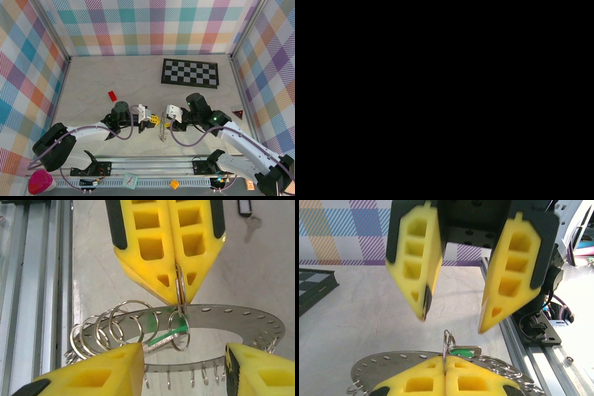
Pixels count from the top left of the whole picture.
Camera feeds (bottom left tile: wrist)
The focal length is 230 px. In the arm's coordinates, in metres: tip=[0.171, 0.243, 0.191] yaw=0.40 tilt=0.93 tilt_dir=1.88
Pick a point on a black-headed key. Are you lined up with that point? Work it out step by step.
Black-headed key: pixel (245, 211)
Going straight down, the gripper lands at: (165, 374)
Offset right in the image ≈ 0.122 m
Offset up in the image ≈ 0.234 m
Image right, in the arm's axes = (cos(yaw), sin(yaw)) = (cos(0.40), sin(0.40)) = (0.921, 0.389)
Image up, in the arm's axes = (-sin(yaw), cos(yaw)) = (-0.389, 0.921)
Move = offset right × image right + offset up × image up = 0.122 × (0.921, 0.389) + 0.234 × (-0.389, 0.921) = (0.021, 0.263) m
New position = tip + move = (0.171, 0.243) + (0.021, 0.263) = (0.192, 0.506) m
Length of the move = √(0.021² + 0.263²) = 0.264 m
Lined up (within 0.02 m)? 0.264 ≥ 0.02, so no
